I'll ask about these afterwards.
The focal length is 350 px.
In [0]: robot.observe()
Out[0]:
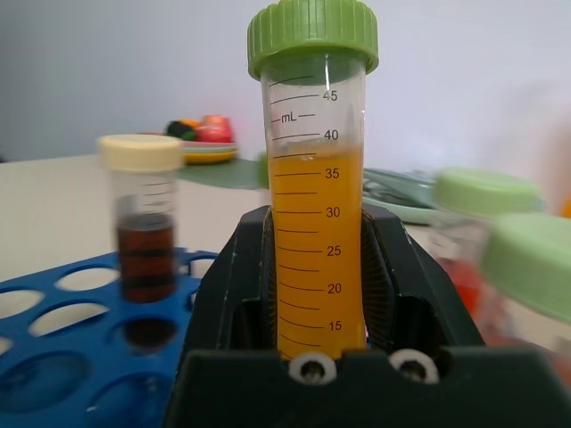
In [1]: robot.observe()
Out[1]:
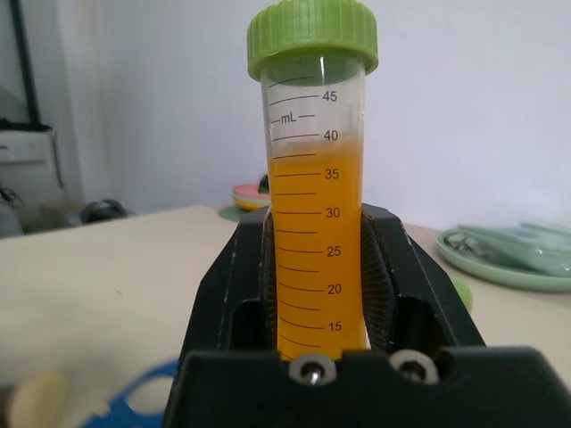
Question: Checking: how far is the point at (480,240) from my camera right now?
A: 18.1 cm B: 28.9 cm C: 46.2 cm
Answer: C

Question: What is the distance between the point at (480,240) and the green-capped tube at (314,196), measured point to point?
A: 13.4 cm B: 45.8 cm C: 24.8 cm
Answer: B

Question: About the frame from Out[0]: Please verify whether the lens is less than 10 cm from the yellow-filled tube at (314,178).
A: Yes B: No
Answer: A

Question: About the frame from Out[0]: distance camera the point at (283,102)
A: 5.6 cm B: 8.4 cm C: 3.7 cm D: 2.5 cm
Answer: B

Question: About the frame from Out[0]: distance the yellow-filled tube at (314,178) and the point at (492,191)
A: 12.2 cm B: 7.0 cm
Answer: B

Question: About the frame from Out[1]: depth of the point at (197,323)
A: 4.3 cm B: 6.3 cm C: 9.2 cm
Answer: B

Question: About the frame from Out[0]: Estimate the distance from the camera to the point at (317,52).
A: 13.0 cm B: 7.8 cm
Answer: B

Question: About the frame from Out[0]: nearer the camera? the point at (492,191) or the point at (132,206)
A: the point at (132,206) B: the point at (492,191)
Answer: B

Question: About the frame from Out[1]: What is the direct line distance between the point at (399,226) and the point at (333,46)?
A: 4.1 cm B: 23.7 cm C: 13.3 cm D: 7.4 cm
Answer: A

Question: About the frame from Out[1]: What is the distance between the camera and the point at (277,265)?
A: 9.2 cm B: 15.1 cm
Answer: A

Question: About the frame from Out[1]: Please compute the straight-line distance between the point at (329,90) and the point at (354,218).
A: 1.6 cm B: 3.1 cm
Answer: B

